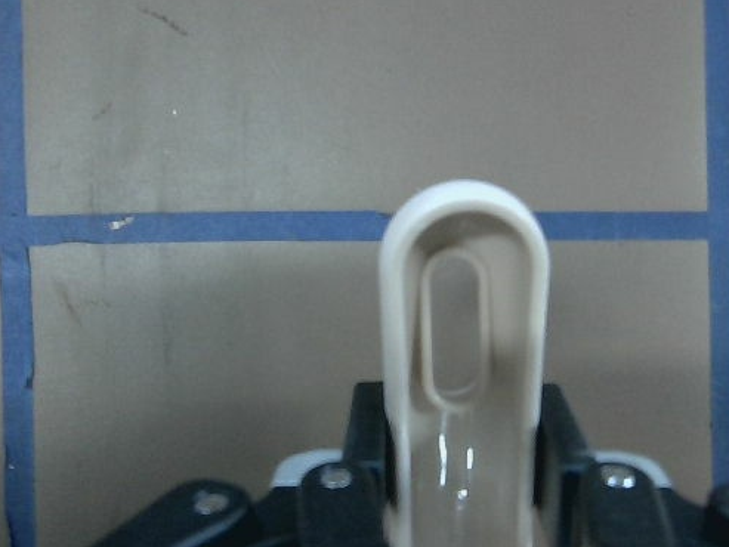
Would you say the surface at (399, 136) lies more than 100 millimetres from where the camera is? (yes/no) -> yes
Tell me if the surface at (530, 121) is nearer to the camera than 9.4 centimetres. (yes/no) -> no
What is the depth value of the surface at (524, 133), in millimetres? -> About 226 millimetres.
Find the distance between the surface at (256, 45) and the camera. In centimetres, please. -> The camera is 23.0 centimetres from the surface at (256, 45).
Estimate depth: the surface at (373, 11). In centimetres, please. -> 23.0 centimetres.
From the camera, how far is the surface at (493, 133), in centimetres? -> Maybe 22.6 centimetres.
